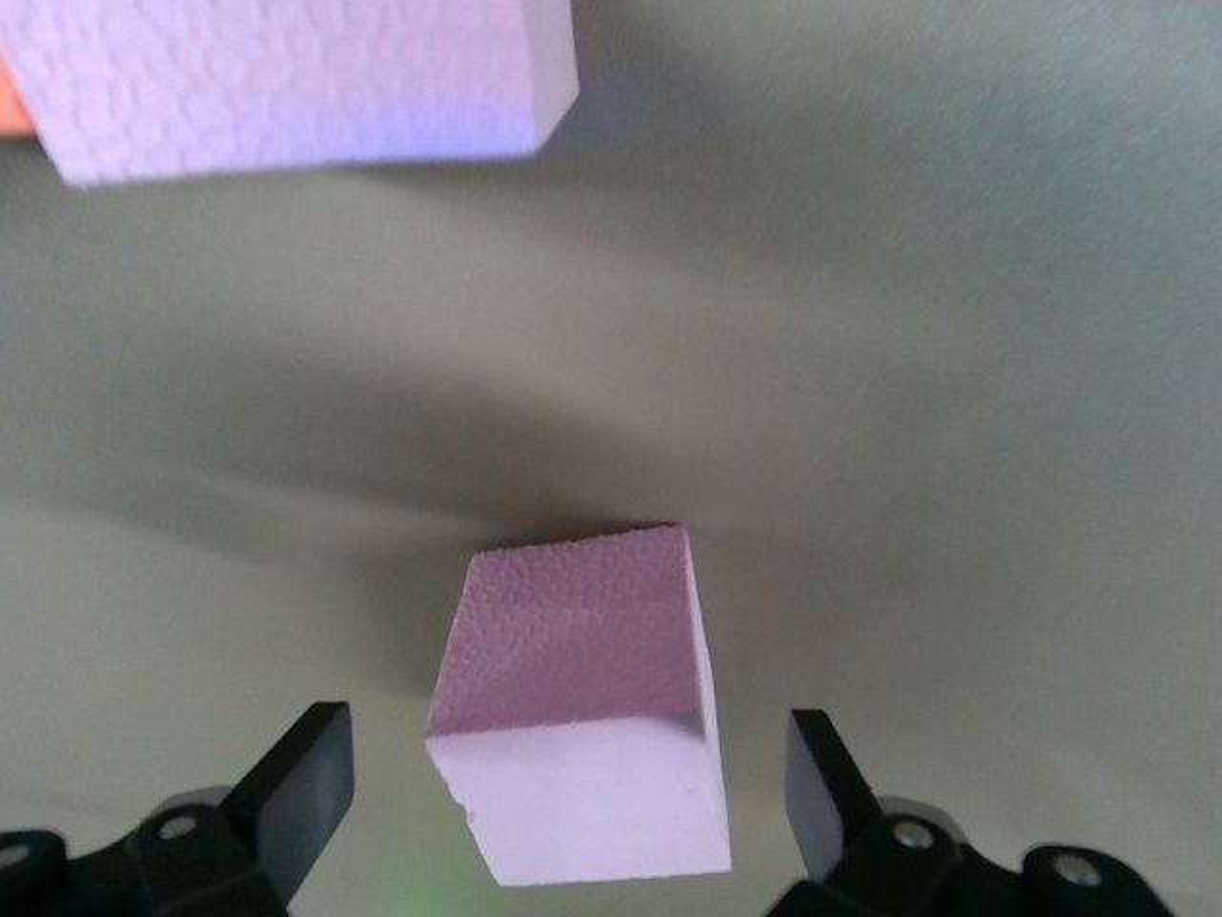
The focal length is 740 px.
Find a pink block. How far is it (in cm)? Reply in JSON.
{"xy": [569, 740], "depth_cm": 15.2}
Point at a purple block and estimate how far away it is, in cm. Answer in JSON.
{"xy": [138, 86], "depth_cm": 8.3}
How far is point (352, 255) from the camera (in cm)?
15.8
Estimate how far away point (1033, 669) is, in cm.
22.6
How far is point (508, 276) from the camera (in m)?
0.160
